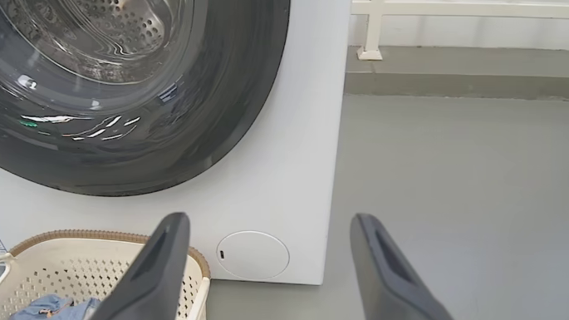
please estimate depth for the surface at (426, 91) 124.9 cm
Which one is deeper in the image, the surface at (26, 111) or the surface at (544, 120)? The surface at (544, 120)
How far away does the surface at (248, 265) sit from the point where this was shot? 61.0 cm
